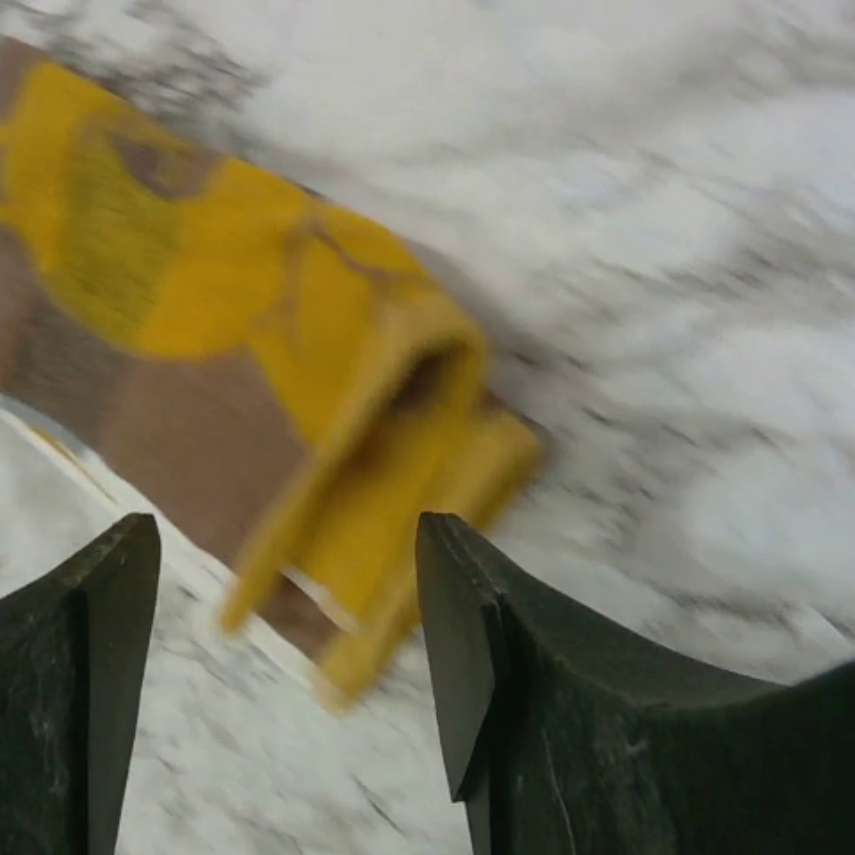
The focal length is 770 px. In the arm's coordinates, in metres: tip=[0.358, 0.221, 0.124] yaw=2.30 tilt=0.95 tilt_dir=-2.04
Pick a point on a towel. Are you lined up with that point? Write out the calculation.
Towel: pixel (211, 330)
Going straight down, the gripper lands at: (427, 490)
Error right in the picture ≈ -0.079 m
Error up in the picture ≈ 0.051 m
Picture right, in the arm's axes = (cos(yaw), sin(yaw)) = (cos(2.30), sin(2.30)) = (-0.666, 0.746)
Picture up, in the arm's axes = (-sin(yaw), cos(yaw)) = (-0.746, -0.666)
Move = error right × picture right + error up × picture up = -0.079 × (-0.666, 0.746) + 0.051 × (-0.746, -0.666) = (0.015, -0.093) m
New position = tip + move = (0.358, 0.221) + (0.015, -0.093) = (0.373, 0.128) m
Length of the move = √(0.015² + (-0.093)²) = 0.094 m
Lined up (within 0.02 m)? 0.094 ≥ 0.02, so no
